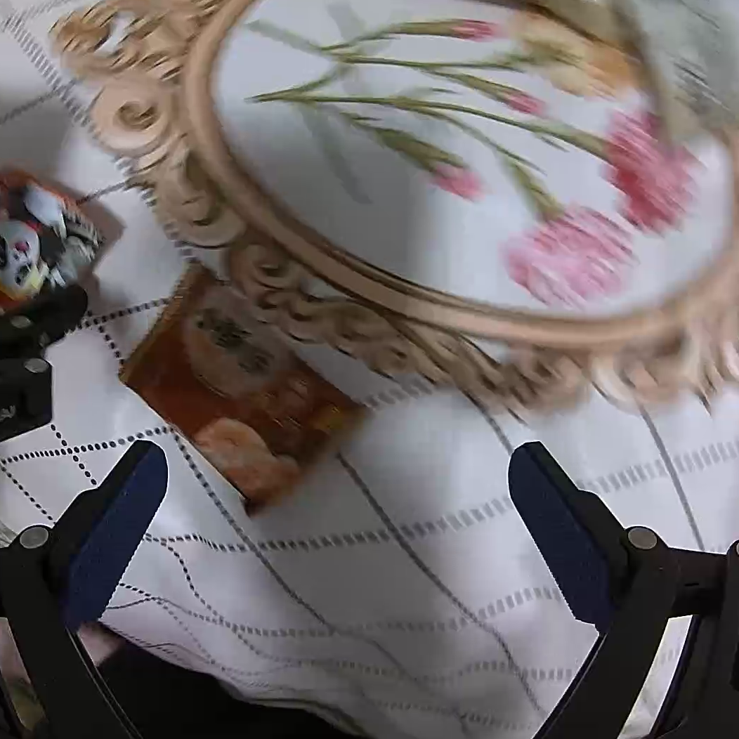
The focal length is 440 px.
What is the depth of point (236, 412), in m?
0.142
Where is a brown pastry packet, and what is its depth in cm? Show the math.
Position in the image: (212, 371)
Edge pixels: (154, 324), (310, 464)
Size in pixels = √((310 − 154)² + (464 − 324)²) = 210 px
Real size ≈ 7.2 cm
Distance = focal length × real size / size in pixels = 440 × 7.2 / 210 = 15.1 cm
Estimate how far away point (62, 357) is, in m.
0.146
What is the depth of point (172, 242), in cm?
13.9
